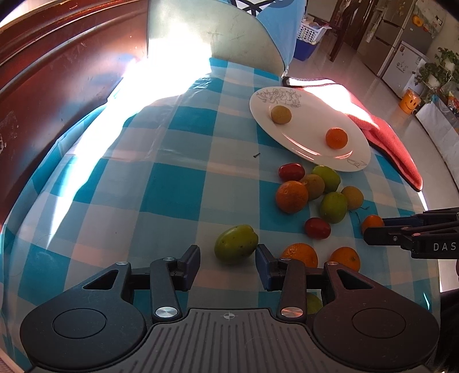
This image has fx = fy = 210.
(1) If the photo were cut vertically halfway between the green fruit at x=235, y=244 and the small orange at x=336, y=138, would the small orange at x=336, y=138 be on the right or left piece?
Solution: right
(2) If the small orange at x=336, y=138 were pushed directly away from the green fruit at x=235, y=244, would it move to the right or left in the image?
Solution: right
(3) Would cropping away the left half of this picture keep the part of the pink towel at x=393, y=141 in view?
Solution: yes
